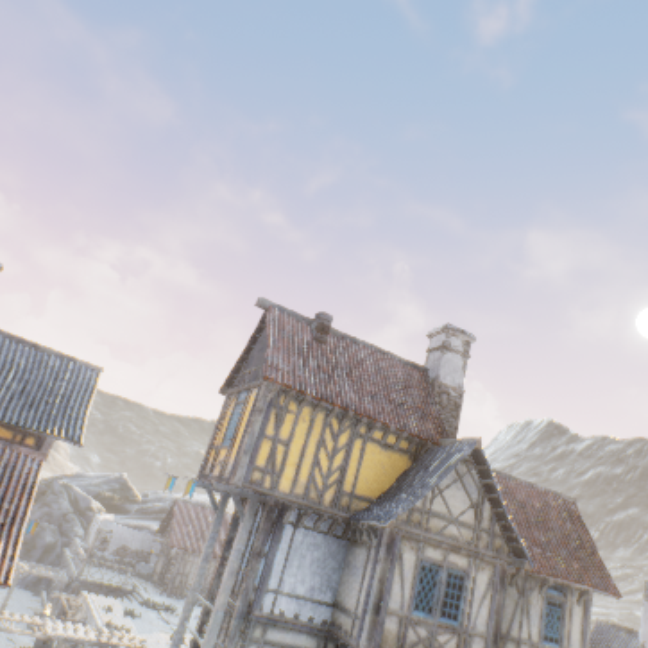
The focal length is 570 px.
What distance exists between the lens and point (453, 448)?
18221mm

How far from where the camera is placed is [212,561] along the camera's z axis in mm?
45218

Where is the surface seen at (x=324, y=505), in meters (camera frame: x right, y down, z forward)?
(0.12, 5.33, 17.92)

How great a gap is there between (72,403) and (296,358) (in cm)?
963

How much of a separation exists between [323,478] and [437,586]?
4.33m

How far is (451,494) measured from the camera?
17.7 m

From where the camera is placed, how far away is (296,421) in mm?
17942

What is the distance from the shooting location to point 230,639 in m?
16.9

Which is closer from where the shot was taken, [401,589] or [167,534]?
[401,589]

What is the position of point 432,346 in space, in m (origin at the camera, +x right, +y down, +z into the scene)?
(4.50, 0.85, 23.30)

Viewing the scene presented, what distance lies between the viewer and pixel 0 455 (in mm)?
17638

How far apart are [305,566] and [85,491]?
1977 inches

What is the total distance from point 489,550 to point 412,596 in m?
2.84

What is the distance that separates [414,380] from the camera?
21911mm

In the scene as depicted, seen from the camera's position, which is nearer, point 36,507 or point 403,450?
point 403,450

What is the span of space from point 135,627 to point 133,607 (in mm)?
5209

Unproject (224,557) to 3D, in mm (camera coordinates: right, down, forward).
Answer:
(-3104, 7458, 19918)

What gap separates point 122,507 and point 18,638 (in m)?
25.9

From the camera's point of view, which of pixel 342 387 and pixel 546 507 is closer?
pixel 342 387

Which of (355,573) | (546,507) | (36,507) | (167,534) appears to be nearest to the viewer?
(355,573)

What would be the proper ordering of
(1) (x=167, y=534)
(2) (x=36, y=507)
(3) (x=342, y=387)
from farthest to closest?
(2) (x=36, y=507)
(1) (x=167, y=534)
(3) (x=342, y=387)

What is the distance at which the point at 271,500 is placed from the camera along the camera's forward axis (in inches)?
708

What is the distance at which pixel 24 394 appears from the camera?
21.9 meters
